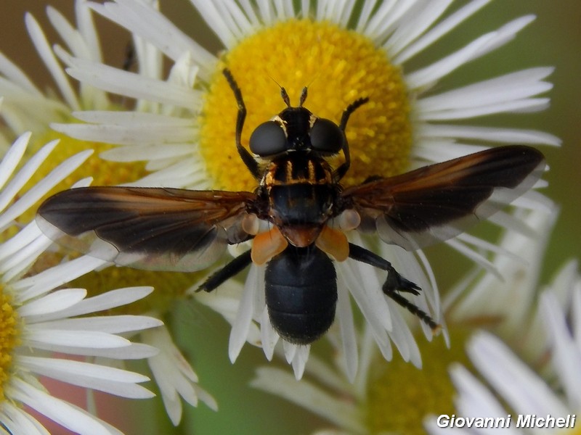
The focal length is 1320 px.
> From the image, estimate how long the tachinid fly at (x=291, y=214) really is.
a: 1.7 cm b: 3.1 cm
a
